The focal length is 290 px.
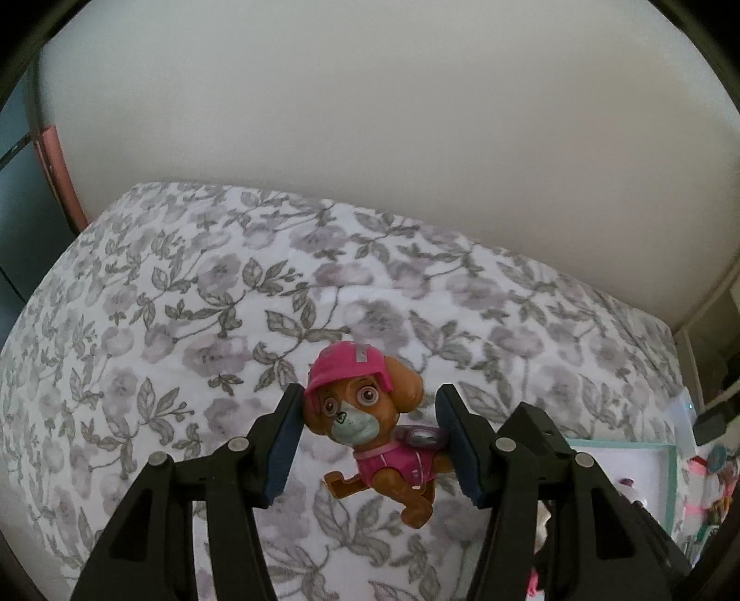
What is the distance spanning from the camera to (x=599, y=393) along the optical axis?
0.785 feet

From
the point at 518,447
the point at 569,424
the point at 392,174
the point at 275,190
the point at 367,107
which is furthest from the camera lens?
the point at 275,190

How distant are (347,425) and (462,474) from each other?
42 millimetres

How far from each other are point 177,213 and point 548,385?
1.982ft

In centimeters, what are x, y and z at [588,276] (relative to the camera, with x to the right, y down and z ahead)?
(37.7, -7.2, 37.8)

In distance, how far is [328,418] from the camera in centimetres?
9.6

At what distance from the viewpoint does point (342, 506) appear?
18.6 cm

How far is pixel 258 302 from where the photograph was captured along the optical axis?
0.962ft

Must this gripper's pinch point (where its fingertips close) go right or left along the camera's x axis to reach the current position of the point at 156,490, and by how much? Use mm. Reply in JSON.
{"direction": "left", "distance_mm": 57}

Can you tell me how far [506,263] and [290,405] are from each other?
35.2cm

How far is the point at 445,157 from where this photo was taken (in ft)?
1.122

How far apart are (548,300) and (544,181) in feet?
0.560

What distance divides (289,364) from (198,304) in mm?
140

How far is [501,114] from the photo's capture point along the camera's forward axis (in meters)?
0.271

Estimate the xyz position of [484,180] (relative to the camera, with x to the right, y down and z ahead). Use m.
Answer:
(0.164, -0.196, 0.346)

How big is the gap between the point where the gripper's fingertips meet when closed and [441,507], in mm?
144

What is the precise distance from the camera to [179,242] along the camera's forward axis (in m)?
0.350

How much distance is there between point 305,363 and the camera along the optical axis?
256 mm

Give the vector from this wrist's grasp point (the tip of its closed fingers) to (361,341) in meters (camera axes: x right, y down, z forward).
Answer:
(-0.006, -0.012, 0.142)

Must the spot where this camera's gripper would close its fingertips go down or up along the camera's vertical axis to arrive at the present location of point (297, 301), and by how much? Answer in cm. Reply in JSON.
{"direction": "up", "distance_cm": 5.2}

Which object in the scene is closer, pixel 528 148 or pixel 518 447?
pixel 518 447

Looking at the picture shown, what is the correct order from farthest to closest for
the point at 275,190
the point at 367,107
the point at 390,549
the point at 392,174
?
1. the point at 275,190
2. the point at 392,174
3. the point at 367,107
4. the point at 390,549

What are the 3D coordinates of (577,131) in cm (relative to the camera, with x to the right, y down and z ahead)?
(28.0, -25.0, 23.9)

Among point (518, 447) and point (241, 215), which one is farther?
point (241, 215)

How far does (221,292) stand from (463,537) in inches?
13.72

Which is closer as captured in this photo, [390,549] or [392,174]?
[390,549]

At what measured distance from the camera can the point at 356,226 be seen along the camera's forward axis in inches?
14.78
